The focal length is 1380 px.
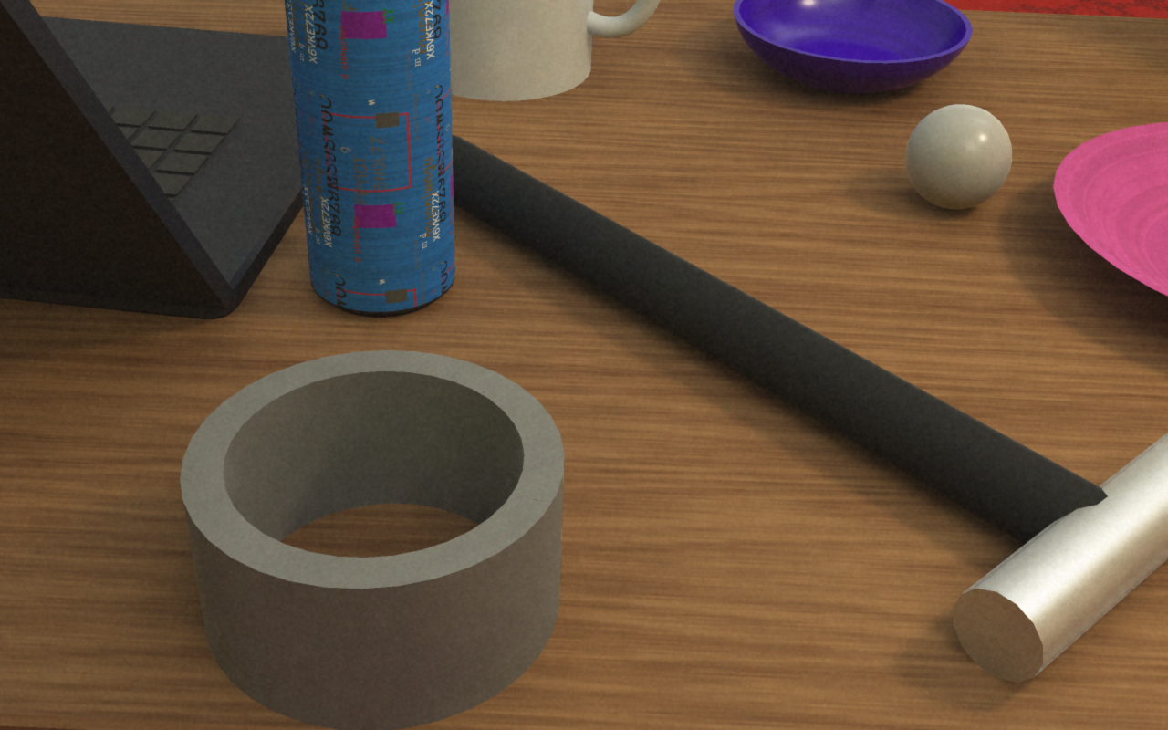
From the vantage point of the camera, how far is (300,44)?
1.448 feet

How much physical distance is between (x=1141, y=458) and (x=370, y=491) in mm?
226

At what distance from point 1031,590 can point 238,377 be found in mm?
260

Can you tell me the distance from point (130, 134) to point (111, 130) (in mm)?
213

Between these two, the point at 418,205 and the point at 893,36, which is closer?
the point at 418,205

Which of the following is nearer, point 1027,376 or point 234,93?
point 1027,376

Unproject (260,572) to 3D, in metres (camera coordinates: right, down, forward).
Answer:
(-0.074, 0.048, 0.317)

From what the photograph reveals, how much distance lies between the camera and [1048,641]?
0.347 meters

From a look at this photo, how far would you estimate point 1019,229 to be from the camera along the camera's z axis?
56.6 centimetres

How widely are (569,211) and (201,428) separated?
19.4 cm

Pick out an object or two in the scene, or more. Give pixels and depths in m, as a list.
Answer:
- hammer [877,415]: 0.422 m

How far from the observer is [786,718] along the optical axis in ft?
1.142

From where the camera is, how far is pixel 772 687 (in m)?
0.357

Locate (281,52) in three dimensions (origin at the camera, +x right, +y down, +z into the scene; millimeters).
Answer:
(-145, -150, 663)

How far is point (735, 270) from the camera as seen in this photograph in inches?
20.89

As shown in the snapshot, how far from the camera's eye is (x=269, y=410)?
1.219 feet

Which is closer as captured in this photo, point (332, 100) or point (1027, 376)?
point (332, 100)

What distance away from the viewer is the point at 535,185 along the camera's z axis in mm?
528
